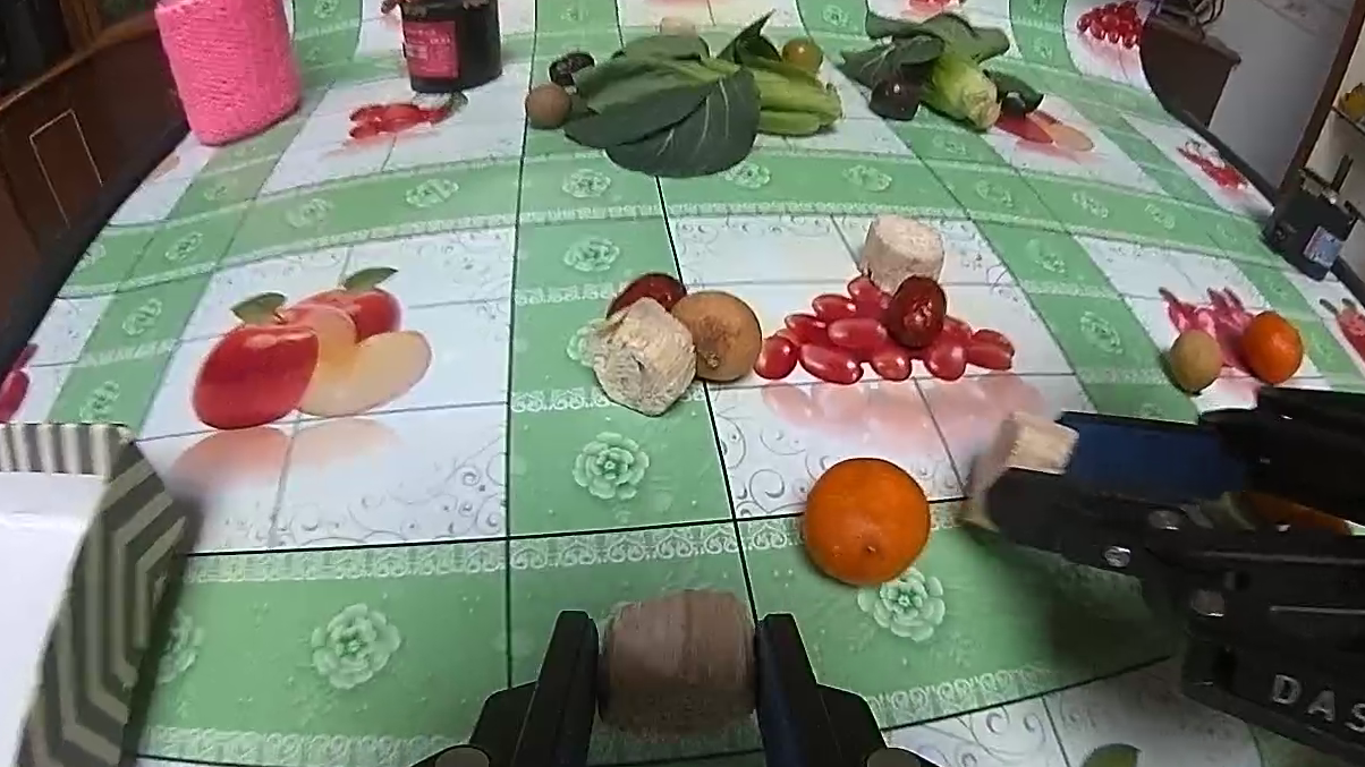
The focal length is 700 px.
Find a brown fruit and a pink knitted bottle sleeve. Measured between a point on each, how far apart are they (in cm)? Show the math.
Brown fruit: at (727, 335), depth ~ 19.3 cm
Pink knitted bottle sleeve: at (229, 54), depth ~ 28.2 cm
Difference in the image plane ~ 32.8 cm
Depth difference = 28.2 - 19.3 = 8.9 cm
Distance = sqrt(difference in the image plane**2 + depth difference**2) = sqrt(32.8**2 + 8.9**2) = 34.0 cm
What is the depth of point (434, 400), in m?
0.20
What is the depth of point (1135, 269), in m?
0.27
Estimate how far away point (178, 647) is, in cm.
14.7
